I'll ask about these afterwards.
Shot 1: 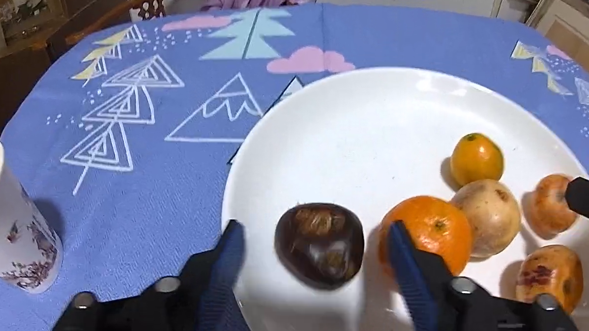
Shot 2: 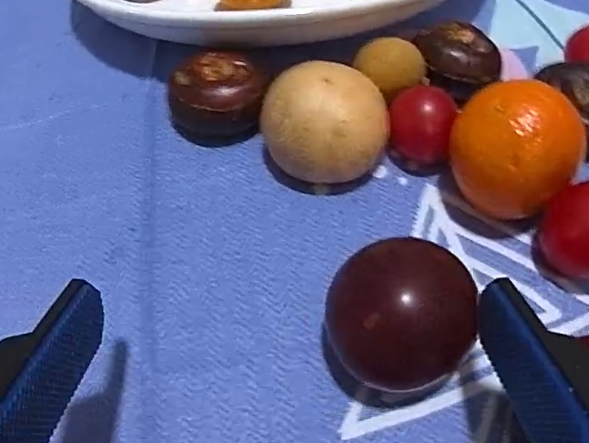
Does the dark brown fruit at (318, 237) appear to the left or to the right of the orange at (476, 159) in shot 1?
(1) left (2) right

1

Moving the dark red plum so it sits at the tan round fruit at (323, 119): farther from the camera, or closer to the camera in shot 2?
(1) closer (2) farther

2

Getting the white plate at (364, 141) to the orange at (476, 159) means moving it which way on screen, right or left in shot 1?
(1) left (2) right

2

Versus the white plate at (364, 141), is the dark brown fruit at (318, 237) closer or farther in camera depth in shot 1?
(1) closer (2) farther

1

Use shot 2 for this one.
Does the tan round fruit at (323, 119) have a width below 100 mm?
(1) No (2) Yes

2

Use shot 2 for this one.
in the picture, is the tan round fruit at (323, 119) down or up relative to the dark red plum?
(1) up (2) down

1

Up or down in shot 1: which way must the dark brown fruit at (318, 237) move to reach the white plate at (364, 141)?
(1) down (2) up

2

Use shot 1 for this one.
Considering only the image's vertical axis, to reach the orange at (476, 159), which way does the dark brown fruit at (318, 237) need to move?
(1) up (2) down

1

